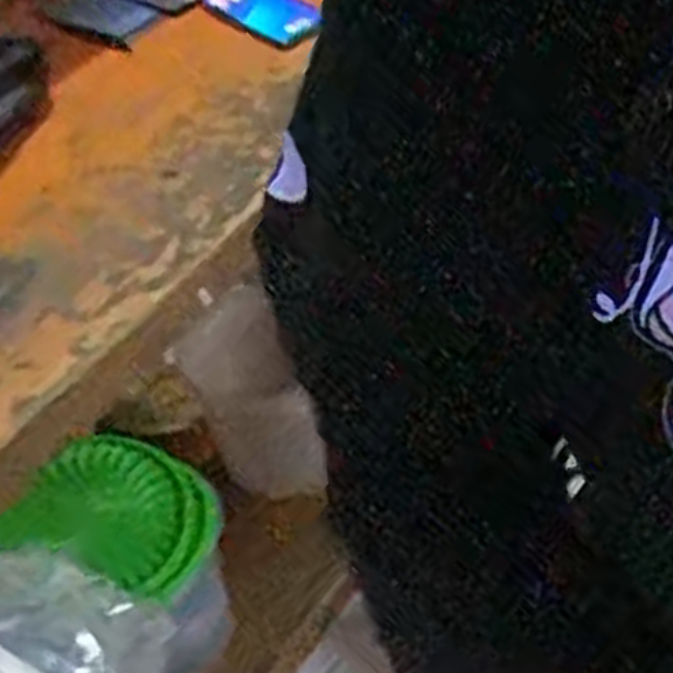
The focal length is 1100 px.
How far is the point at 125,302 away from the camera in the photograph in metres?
0.998

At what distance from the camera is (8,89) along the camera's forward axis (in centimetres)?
127.4

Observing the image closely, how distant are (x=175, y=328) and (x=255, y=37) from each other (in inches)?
15.39

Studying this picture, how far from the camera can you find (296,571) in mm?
1440

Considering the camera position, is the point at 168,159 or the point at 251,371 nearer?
the point at 168,159

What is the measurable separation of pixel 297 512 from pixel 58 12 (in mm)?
694

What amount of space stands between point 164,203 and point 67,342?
0.615 ft

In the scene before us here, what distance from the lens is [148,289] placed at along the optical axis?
100.6cm

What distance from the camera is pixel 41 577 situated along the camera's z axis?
0.756m

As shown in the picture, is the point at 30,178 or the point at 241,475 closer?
the point at 30,178

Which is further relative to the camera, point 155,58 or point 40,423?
point 155,58

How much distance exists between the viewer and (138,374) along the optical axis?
3.353 ft

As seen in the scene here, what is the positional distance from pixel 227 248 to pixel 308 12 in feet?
1.233

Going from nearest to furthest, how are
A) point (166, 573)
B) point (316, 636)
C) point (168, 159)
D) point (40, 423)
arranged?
point (40, 423) → point (168, 159) → point (166, 573) → point (316, 636)

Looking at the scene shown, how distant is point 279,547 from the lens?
1.423 m

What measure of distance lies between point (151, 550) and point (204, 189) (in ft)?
1.382

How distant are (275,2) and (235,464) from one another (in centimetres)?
55.7

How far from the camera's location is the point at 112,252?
104.8 centimetres

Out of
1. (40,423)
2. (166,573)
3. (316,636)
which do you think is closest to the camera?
(40,423)

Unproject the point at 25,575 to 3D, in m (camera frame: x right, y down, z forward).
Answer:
(-0.207, 0.159, 0.749)

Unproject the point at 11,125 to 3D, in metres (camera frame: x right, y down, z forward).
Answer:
(-0.373, -0.243, 1.291)

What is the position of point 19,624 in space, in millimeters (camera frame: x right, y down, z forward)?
(-211, 193, 752)

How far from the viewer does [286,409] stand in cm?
138.4
